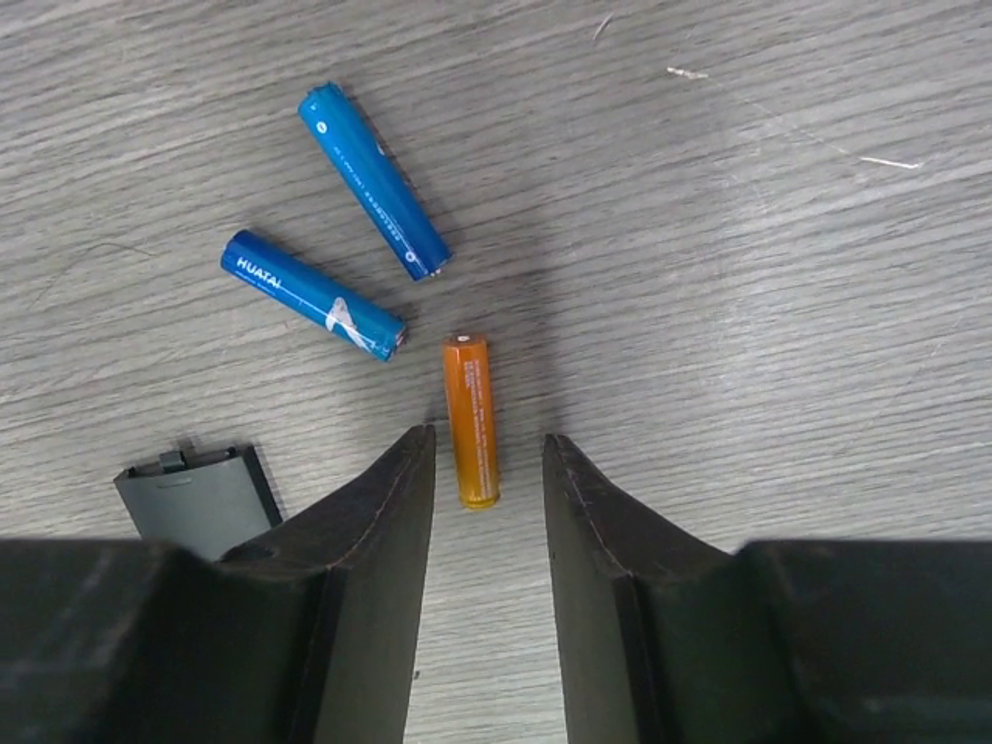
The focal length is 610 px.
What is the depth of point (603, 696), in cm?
7.1
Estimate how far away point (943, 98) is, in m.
0.121
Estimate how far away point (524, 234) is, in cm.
13.5
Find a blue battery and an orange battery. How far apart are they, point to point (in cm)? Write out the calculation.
Blue battery: pixel (349, 143), depth ~ 12.2 cm
Orange battery: pixel (467, 355), depth ~ 13.6 cm
Gap in the image plane ~ 4.8 cm
Depth gap = 13.6 - 12.2 = 1.4 cm
Total distance = sqrt(gap in the image plane**2 + depth gap**2) = sqrt(4.8**2 + 1.4**2) = 5.0 cm
